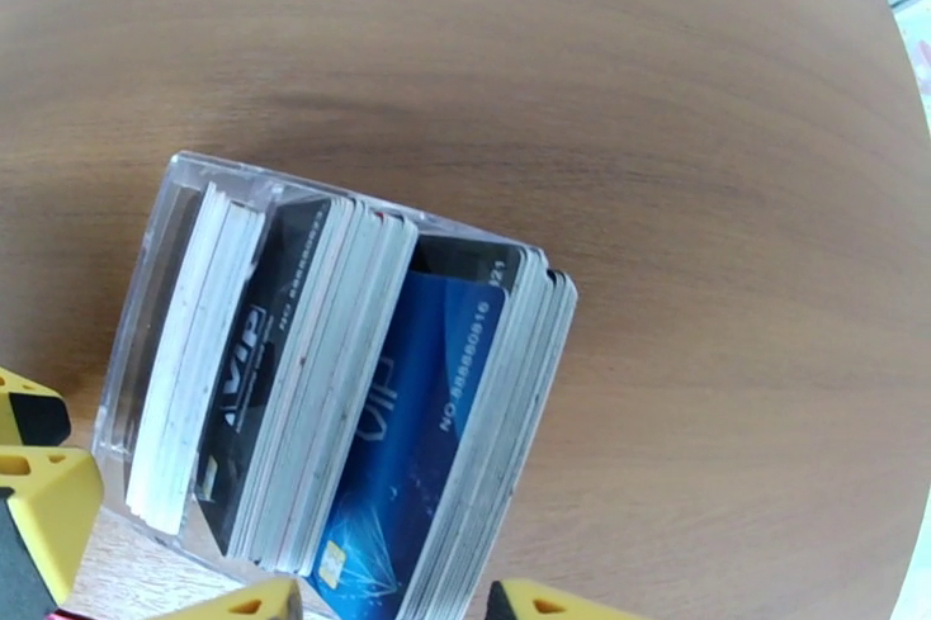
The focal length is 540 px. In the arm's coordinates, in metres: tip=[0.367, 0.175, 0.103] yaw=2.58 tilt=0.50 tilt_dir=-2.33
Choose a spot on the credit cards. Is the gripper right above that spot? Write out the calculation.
Credit cards: at (424, 410)
Spot straight below the gripper: (419, 556)
Offset right in the picture: about 0.002 m
Offset up in the picture: about 0.030 m
Picture right, in the arm's axes = (cos(yaw), sin(yaw)) = (cos(2.58), sin(2.58)) = (-0.846, 0.533)
Picture up, in the arm's axes = (-sin(yaw), cos(yaw)) = (-0.533, -0.846)
Move = offset right * picture right + offset up * picture up = 0.002 * (-0.846, 0.533) + 0.030 * (-0.533, -0.846) = (-0.018, -0.024) m
Goal = tip + move = (0.367, 0.175) + (-0.018, -0.024) = (0.349, 0.151) m
Distance to move = sqrt((-0.018)^2 + (-0.024)^2) = 0.030 m
Lined up (within 0.02 m)? 0.030 >= 0.02, so no
